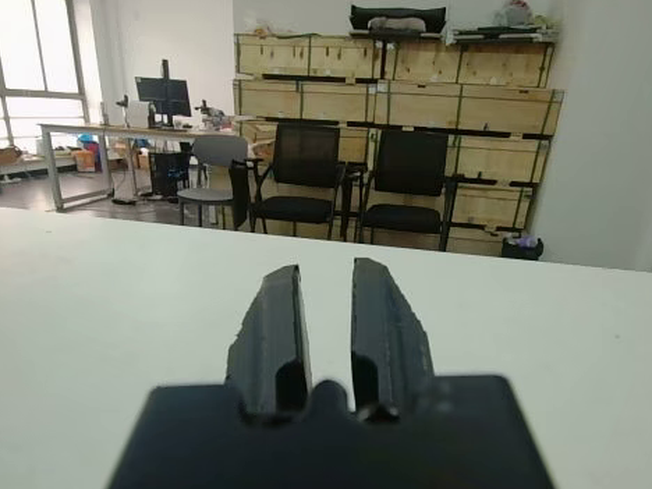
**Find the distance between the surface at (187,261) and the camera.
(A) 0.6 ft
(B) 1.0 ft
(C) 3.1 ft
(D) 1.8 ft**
D

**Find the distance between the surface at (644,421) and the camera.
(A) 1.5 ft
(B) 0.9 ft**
B

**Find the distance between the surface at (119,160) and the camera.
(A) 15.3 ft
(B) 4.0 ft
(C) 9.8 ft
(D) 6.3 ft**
A

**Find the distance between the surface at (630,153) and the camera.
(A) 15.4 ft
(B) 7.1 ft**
B

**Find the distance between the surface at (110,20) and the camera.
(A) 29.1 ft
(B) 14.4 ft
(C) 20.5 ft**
B

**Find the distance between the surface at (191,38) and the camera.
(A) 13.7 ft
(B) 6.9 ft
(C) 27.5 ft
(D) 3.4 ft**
A

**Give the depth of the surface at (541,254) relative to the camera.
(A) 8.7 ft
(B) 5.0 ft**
A

